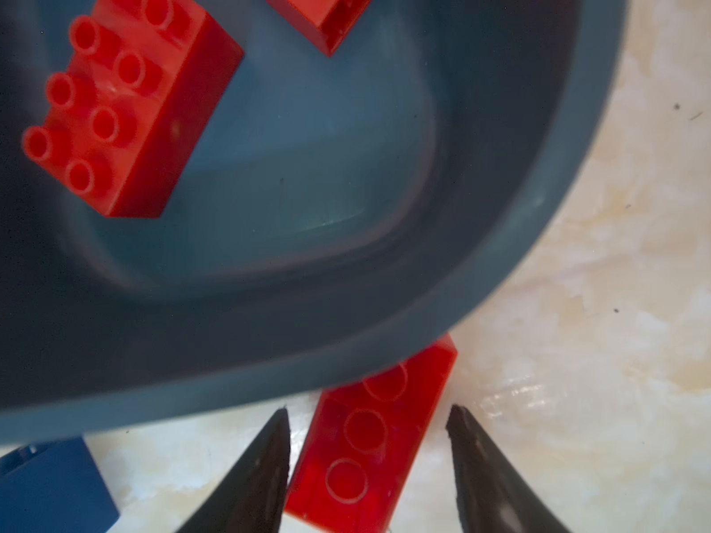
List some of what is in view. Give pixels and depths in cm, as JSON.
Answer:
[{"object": "long red brick", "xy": [367, 457], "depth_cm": 8.8}, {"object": "six-stud red brick", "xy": [123, 110], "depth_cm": 8.8}, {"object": "slate-blue tub", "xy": [538, 193], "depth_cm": 3.4}, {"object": "loose blue brick", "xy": [27, 484], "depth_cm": 11.2}, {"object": "counter", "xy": [631, 323], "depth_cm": 9.5}]

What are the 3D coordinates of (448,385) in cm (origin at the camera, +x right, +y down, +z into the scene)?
(3.3, 3.9, 10.6)

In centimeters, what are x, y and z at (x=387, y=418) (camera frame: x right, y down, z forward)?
(1.0, 4.1, 8.7)

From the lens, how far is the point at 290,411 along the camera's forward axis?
0.12 meters

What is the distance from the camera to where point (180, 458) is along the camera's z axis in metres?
0.12

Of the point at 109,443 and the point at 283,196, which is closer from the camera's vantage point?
the point at 283,196

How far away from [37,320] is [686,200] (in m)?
0.20

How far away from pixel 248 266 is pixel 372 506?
8.0 centimetres

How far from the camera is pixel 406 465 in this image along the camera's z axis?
0.09 m

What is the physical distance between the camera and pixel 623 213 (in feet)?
0.30

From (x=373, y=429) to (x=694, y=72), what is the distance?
0.14 meters

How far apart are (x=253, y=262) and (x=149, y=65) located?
0.06 metres

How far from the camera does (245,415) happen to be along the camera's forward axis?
11.9 centimetres

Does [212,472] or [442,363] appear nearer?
[442,363]

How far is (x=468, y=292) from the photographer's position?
0.04 m

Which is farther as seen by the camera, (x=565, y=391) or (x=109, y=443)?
(x=109, y=443)

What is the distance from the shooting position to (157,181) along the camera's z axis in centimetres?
10.2

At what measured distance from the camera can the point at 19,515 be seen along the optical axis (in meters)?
0.11
